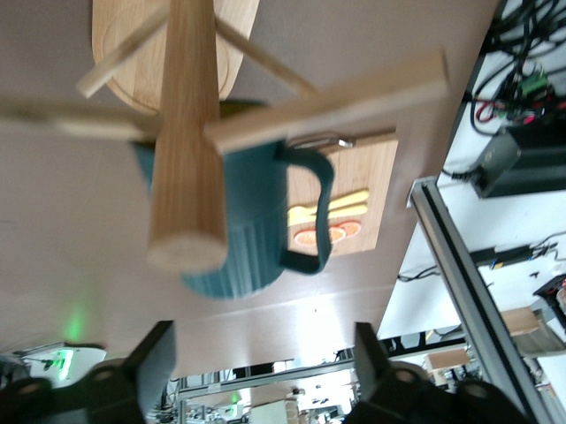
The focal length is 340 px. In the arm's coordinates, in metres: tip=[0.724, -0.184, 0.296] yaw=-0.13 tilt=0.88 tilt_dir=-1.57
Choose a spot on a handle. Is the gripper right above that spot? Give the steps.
Handle: at (307, 264)
Spot straight below the gripper: (256, 282)
Offset right in the image ≈ 0.029 m
Offset up in the image ≈ 0.000 m
Image right, in the arm's axes = (cos(yaw), sin(yaw)) = (cos(-0.13), sin(-0.13)) = (0.992, -0.130)
Image up, in the arm's axes = (-sin(yaw), cos(yaw)) = (0.130, 0.992)
Move = offset right × image right + offset up × image up = 0.029 × (0.992, -0.130) + 0.000 × (0.130, 0.992) = (0.029, -0.004) m
Goal = tip + move = (0.724, -0.184) + (0.029, -0.004) = (0.753, -0.188) m
Length of the move = √(0.029² + (-0.004)²) = 0.029 m
Lined up (within 0.02 m)? 0.029 ≥ 0.02, so no
